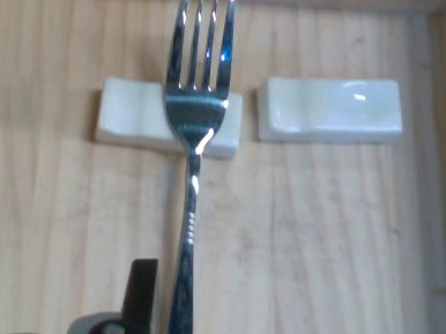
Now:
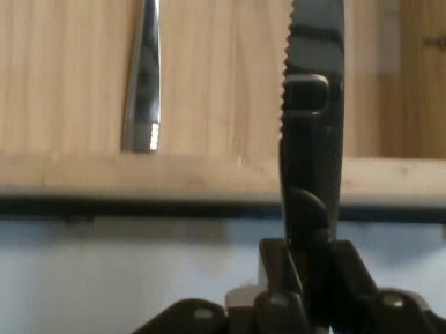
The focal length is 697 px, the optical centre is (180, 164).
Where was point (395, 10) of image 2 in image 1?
[444, 289]
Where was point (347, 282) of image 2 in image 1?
on the gripper
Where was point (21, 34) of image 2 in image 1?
[30, 309]
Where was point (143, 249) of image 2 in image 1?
out of view
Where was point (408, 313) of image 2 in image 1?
on the gripper
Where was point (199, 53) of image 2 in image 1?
out of view
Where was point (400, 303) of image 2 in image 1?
on the gripper
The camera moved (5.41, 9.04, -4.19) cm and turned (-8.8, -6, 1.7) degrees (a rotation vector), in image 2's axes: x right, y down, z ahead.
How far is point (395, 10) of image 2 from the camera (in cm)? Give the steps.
Same point in image 1: (444, 289)
Lens distortion: small
Without the rotation = (444, 289) rotated by (8.8, 6, -1.7) degrees = (529, 175)
Parallax in y = 175 - 10 = 165 px
Pixels from centre = 175 - 164 = 11 px
Depth = (focal length * move down - pixels from centre * move ahead) / parallax = (697 * 9.04 - 11 * (-4.19)) / 165 = (6300.88 - (-46.09)) / 165 = 6346.97 / 165 = 38.5 cm
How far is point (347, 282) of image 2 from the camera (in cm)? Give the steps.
Same point in image 1: it moves with the camera, so can't triangulate
Depth by eye: about 15.2 cm
